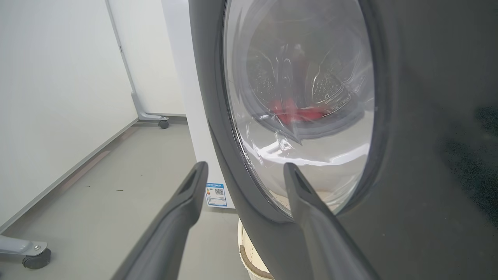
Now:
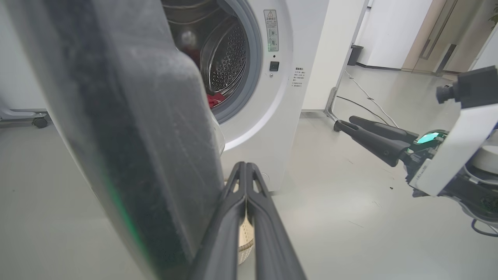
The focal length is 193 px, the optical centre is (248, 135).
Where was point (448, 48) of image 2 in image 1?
out of view
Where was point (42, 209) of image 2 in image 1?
[160, 194]
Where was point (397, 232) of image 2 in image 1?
out of view
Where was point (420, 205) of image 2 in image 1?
out of view
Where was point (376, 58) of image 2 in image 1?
out of view
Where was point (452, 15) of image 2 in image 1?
out of view
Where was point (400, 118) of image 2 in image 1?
out of view
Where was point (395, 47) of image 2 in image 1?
out of view
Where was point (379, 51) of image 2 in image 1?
out of view
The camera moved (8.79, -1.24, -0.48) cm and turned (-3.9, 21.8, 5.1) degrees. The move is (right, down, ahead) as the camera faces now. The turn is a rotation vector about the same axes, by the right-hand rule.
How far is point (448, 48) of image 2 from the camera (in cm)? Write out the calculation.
Match in image 1: out of view, so can't triangulate
Depth ≈ 278.8 cm
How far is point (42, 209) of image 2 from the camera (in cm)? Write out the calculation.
Match in image 1: (160, 194)
Lens distortion: too large to triangulate
Depth ≈ 55.0 cm
